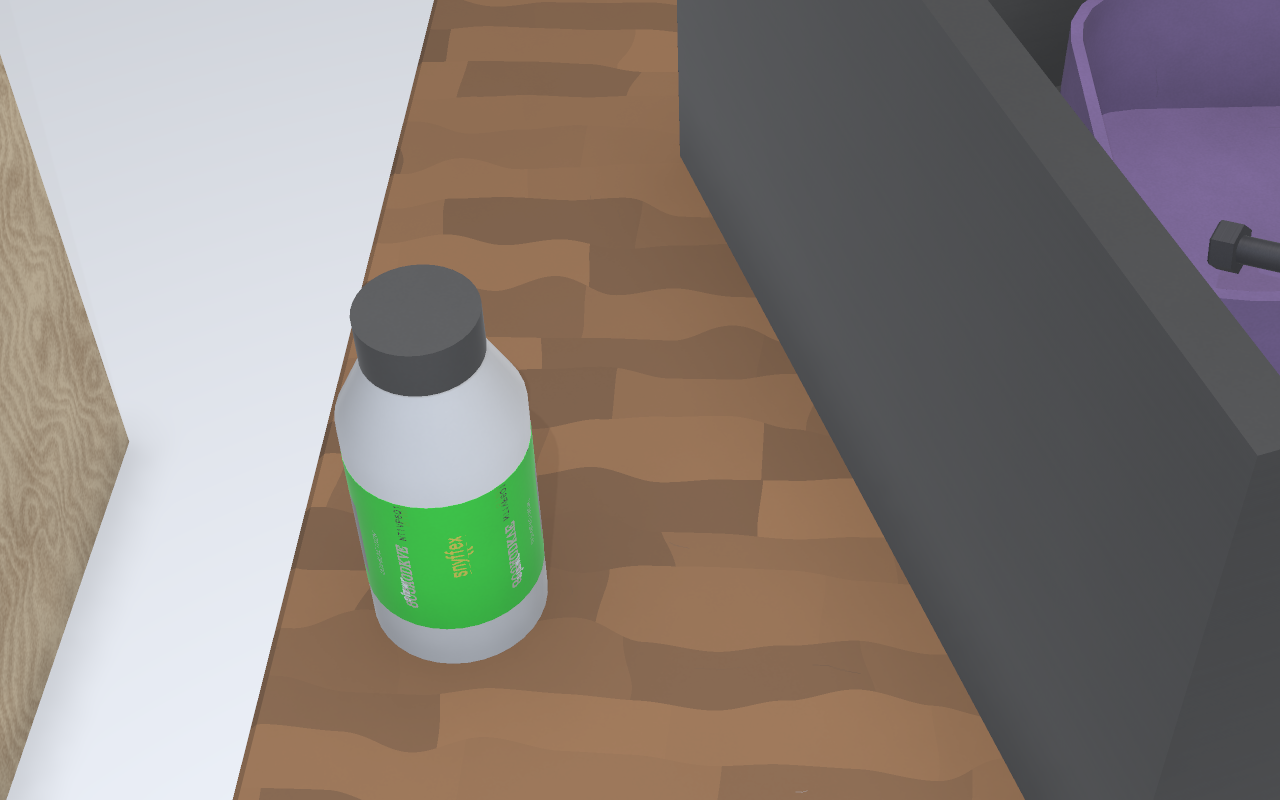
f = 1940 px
Question: How far are the bottle @ (x=440, y=469) and point (x=543, y=446) from each other? (in meters)
Answer: 0.106 metres

Question: How far are point (x=727, y=201) and point (x=795, y=352) from each other? (in meters)
Answer: 0.059 metres

Question: How far are point (x=110, y=518) and point (x=1256, y=251) from each other? (in meters)
Answer: 0.982 metres

Question: How far are point (x=655, y=424) and point (x=506, y=118) from each other? (in meters)
Answer: 0.150 metres

Question: How far away from the viewer does point (x=506, y=118) sit? (in meters)
Answer: 0.653 metres

Question: How much distance separates the camera from the bottle @ (x=440, y=469)? (in meters)
Answer: 0.446 metres

Question: Camera distance of point (x=543, y=446)? (in meters)
Answer: 0.551 metres

Question: Need depth of point (x=795, y=352) from the camera. (in meters)
Answer: 0.563 metres

